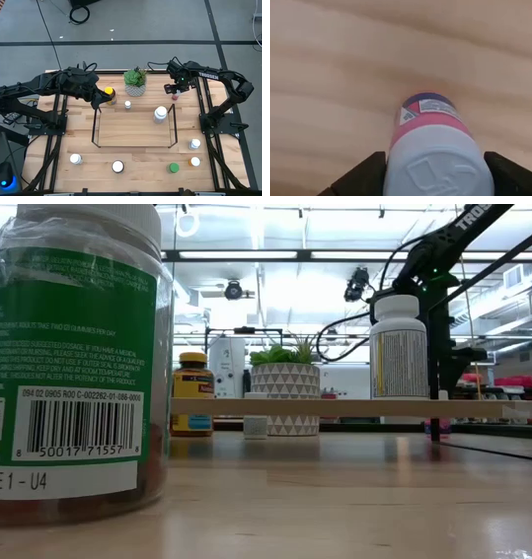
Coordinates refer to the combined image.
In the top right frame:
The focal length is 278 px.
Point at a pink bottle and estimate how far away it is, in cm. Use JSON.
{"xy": [435, 173], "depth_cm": 9.1}
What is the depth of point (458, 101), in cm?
17.4
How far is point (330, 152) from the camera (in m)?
0.188
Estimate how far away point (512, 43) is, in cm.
16.2
